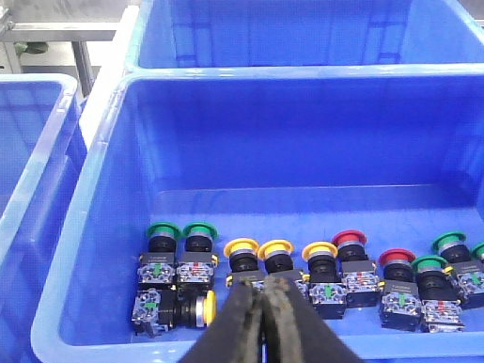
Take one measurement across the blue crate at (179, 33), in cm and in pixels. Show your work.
Actual size ≈ 42.6 cm
Opposite edges: (133, 34), (483, 30)
Size in the image = sqrt((483 - 133)^2 + (34 - 30)^2) = 350 px
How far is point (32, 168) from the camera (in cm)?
37.6
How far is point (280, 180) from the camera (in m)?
0.583
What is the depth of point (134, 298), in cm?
45.6
